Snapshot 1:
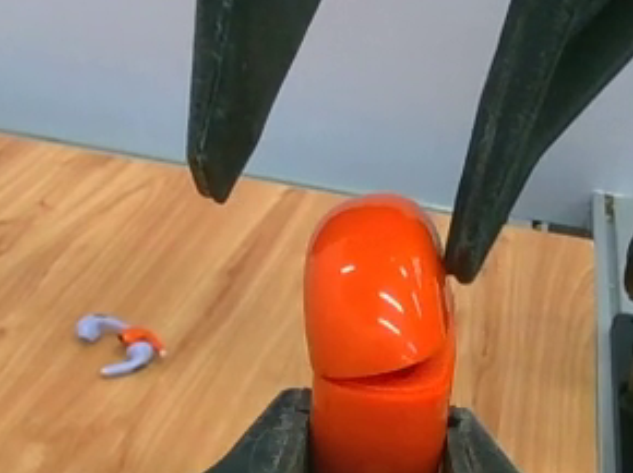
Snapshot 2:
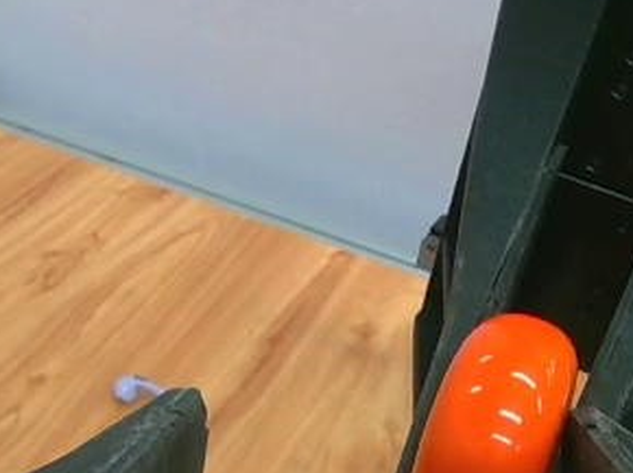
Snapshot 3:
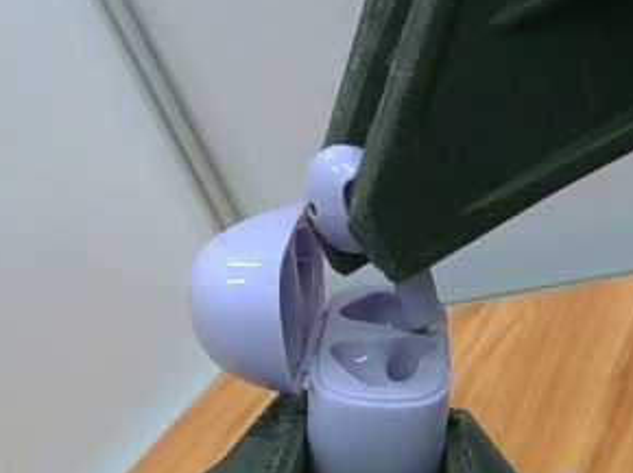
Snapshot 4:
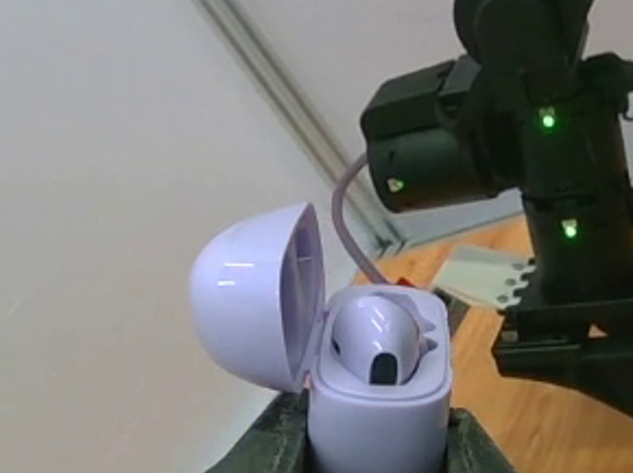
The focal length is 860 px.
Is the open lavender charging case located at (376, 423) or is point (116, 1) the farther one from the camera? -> Point (116, 1), it's more distant.
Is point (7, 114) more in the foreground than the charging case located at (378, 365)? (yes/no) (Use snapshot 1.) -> No
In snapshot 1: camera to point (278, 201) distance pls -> 71.6 centimeters.
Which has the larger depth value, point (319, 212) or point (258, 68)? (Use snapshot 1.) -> Point (319, 212), it's more distant.
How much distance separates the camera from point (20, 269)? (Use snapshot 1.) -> The depth is 60.4 centimeters.
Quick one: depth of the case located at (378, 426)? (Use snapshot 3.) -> The case located at (378, 426) sits about 11.1 centimeters away.
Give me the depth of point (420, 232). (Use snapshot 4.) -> I'd say 103.3 centimeters.
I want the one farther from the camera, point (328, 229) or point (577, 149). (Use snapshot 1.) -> Point (577, 149) is deeper.
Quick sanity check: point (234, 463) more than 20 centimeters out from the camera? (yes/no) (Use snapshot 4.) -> No
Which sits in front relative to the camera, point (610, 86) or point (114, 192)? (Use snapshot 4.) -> Point (610, 86), by the look of it.
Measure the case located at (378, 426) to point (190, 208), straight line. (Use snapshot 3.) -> Close to 86.8 centimeters.
